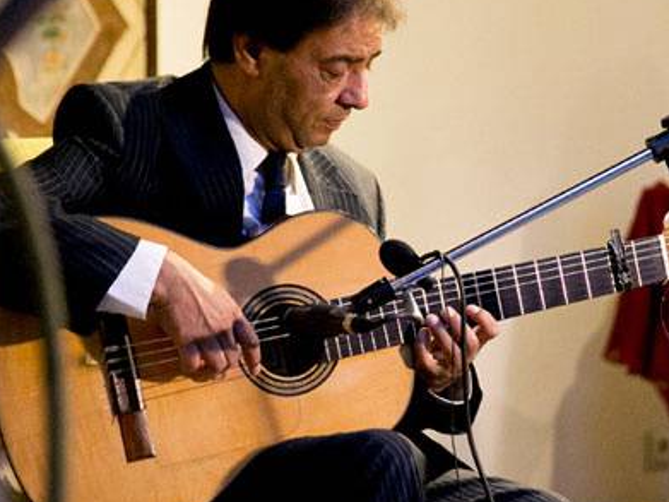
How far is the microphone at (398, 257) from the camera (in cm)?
187.9
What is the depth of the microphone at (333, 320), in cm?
199.8
